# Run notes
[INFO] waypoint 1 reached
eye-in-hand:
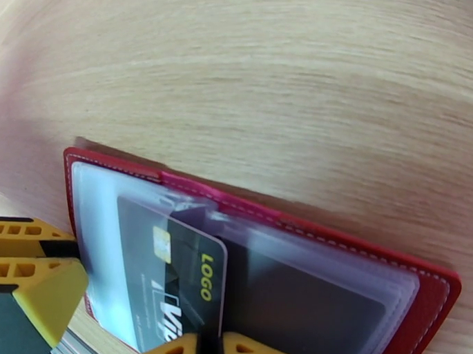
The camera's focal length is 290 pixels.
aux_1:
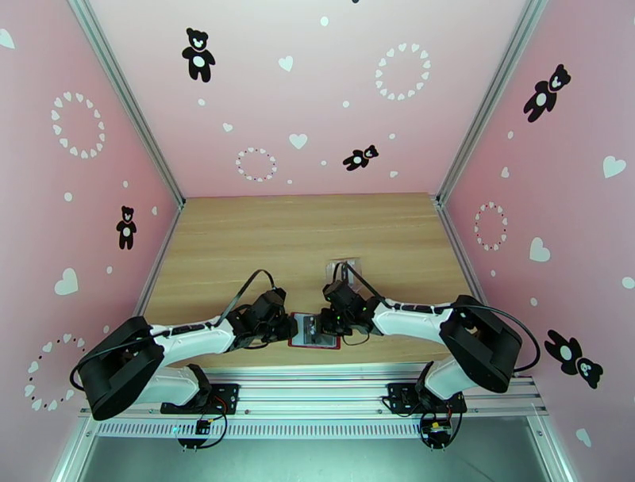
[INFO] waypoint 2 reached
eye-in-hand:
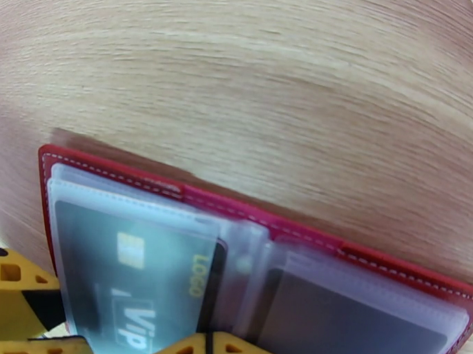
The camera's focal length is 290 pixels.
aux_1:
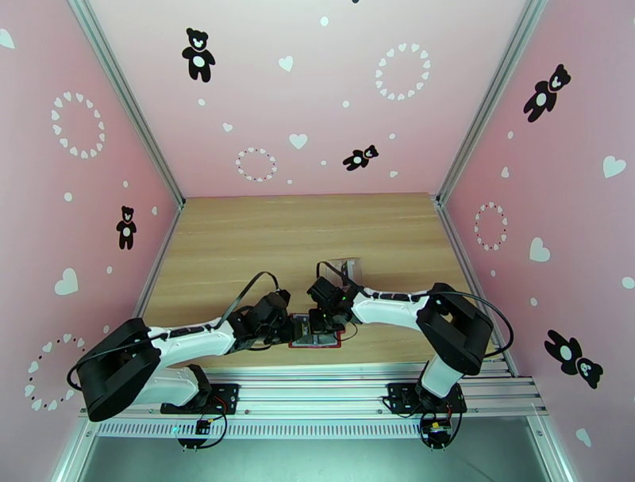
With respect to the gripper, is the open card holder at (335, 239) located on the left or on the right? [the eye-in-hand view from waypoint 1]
right
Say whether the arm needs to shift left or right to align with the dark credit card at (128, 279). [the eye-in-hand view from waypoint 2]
left
